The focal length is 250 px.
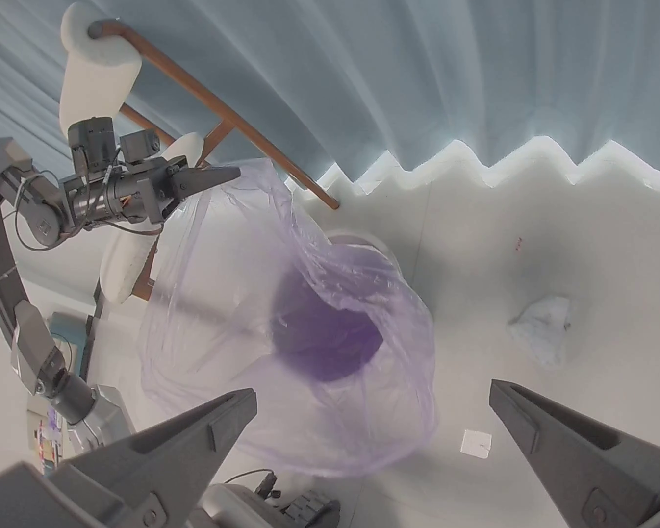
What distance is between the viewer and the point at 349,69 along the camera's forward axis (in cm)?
39.1

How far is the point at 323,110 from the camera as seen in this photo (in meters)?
0.553

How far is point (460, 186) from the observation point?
55.9 centimetres

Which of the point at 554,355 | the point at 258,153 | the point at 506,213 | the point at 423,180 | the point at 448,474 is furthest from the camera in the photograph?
the point at 258,153

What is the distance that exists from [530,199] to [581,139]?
0.173 meters

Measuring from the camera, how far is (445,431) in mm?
384

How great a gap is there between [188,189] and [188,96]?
58.9 cm

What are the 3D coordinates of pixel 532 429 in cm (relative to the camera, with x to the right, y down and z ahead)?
(6.0, 5.1, 5.3)

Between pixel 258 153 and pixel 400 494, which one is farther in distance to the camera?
pixel 258 153

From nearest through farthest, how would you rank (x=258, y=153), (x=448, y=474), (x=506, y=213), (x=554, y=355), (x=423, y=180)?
(x=554, y=355)
(x=448, y=474)
(x=506, y=213)
(x=423, y=180)
(x=258, y=153)

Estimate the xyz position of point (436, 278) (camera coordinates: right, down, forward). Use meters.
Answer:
(0.227, 0.031, 0.513)

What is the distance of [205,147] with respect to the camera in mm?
510

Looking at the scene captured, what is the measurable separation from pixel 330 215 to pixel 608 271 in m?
0.722

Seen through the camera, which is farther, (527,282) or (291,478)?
(291,478)

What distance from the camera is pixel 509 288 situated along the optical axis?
0.414 m

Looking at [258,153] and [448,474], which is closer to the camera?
[448,474]

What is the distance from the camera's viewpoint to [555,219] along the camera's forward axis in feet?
1.296

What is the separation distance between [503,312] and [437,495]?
1.239 feet

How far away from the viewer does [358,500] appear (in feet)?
1.347

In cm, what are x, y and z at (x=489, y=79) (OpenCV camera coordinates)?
(25.1, -31.4, 31.2)

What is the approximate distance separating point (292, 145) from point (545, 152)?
69.0 cm

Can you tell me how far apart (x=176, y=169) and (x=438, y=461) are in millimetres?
602

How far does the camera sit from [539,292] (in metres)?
0.373
